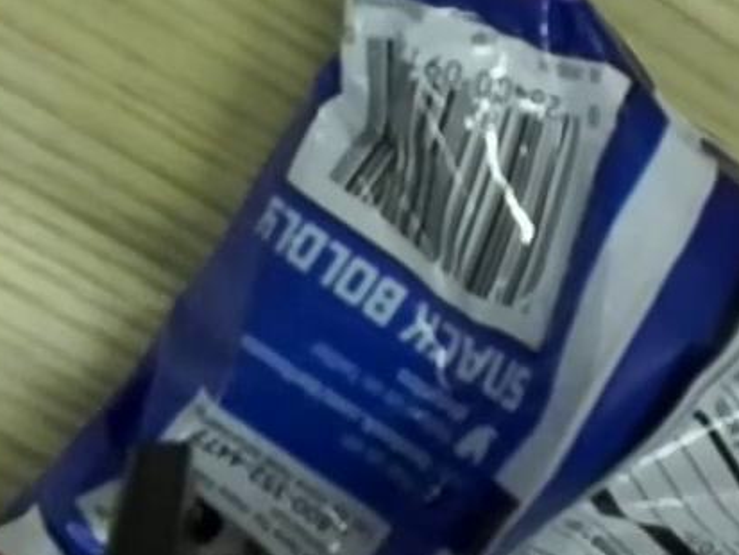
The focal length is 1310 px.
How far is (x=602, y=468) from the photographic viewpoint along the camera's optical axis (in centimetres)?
15.0

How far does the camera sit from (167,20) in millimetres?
177

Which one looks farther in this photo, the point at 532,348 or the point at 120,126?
the point at 120,126

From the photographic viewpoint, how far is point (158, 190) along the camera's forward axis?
0.603 ft

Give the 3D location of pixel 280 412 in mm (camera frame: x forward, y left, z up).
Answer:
(150, 10, -16)

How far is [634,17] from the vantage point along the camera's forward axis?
0.18 meters

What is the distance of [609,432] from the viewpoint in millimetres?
149

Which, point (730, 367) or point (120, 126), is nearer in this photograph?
point (730, 367)

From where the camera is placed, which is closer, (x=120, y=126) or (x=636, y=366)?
(x=636, y=366)

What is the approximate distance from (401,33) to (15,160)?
64 mm

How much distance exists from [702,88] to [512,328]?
0.199 feet

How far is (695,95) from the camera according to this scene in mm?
188

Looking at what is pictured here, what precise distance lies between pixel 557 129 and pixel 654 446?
3.8 centimetres

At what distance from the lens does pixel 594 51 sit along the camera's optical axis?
14.5 centimetres

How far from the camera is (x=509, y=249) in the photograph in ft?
0.48

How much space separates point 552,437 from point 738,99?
67 mm

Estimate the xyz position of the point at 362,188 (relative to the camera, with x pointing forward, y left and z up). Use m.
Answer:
(0.148, 0.001, 0.010)

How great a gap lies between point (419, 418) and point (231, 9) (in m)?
0.06

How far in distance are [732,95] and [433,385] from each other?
0.07 meters

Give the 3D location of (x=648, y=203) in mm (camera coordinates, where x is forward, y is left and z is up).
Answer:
(146, -30, 8)

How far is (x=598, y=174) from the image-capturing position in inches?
5.70
